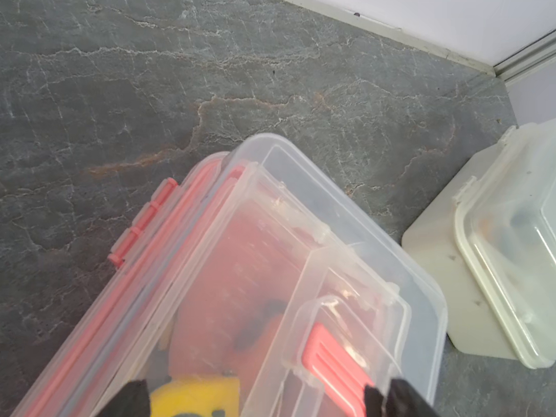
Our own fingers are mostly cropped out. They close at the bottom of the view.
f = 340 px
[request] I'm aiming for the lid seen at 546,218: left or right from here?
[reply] Right.
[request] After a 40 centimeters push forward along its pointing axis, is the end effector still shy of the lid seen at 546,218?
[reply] Nope.
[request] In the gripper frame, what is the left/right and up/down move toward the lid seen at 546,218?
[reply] Right: 22.4 centimeters, down: 4.1 centimeters.
